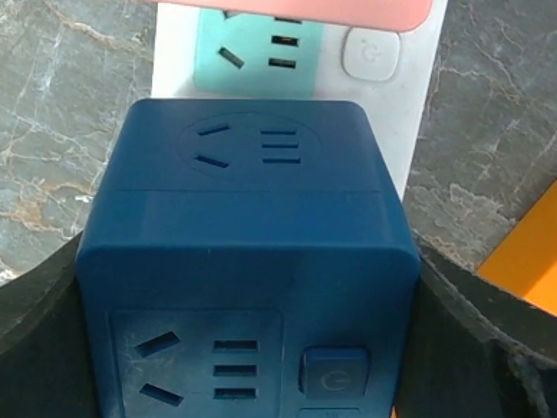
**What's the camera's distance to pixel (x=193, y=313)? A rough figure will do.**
Roughly 11 cm from the viewpoint.

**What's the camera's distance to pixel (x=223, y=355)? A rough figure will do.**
Roughly 12 cm from the viewpoint.

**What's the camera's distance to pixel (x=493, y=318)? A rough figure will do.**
Roughly 9 cm from the viewpoint.

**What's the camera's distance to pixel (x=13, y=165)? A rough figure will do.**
Roughly 21 cm from the viewpoint.

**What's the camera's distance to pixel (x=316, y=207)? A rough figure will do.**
Roughly 11 cm from the viewpoint.

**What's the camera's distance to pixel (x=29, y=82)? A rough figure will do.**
Roughly 20 cm from the viewpoint.

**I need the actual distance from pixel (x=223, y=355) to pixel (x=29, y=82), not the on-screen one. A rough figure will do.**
I'd say 13 cm.

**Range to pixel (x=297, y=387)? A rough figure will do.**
Pixel (x=297, y=387) sits about 12 cm away.

